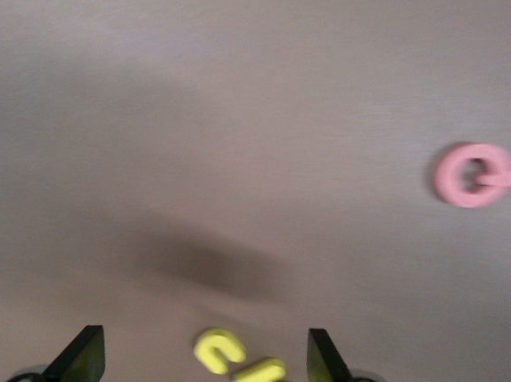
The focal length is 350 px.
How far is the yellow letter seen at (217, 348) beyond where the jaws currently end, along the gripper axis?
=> Something like 5 centimeters.
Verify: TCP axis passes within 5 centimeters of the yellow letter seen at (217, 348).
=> Yes.
